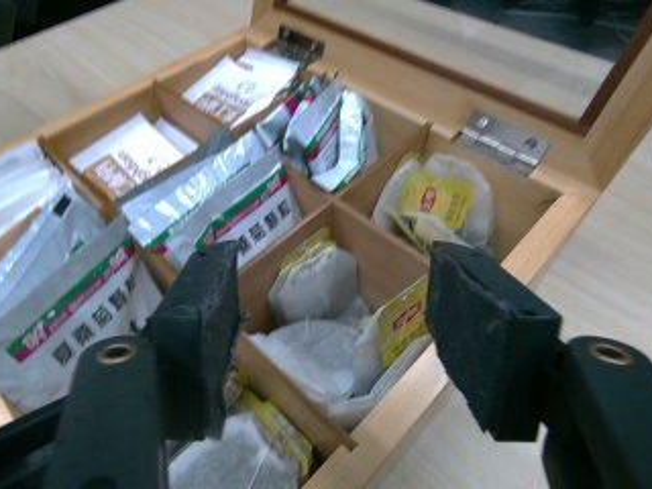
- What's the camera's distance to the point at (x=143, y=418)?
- 52 millimetres
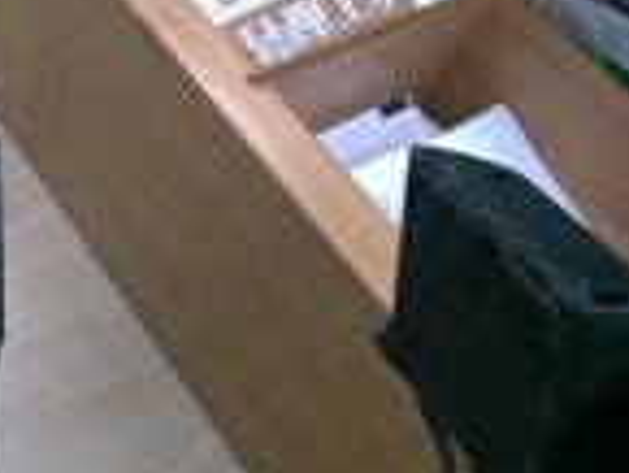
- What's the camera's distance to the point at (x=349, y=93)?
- 194 millimetres
